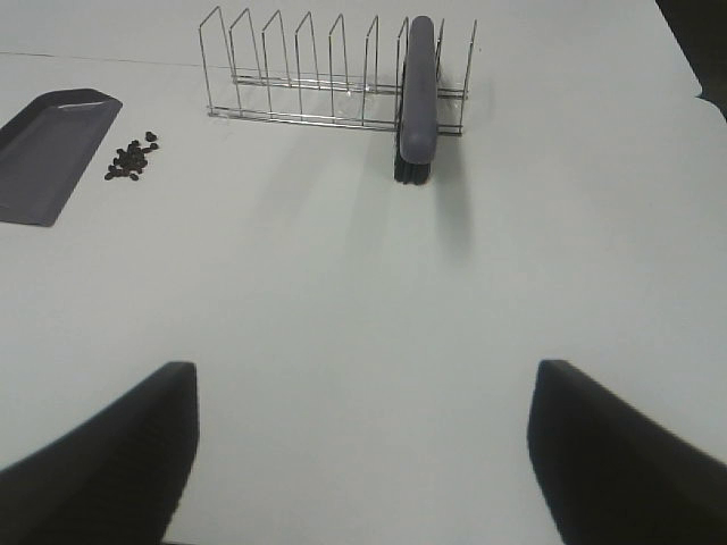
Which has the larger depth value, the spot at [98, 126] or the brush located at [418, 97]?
spot at [98, 126]
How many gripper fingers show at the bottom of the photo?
Two.
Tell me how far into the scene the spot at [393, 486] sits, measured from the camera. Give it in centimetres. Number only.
36.7
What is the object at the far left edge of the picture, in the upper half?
It is a flat, dark grey tray-like object that looks like a dustpan.
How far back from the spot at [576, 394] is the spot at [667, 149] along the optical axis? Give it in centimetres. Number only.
52.4
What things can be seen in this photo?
A wire rack, a brush, a dark tray or dustpan, small dark pieces, a white table and dark gripper fingers.
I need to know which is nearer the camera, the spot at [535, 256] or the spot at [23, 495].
spot at [23, 495]
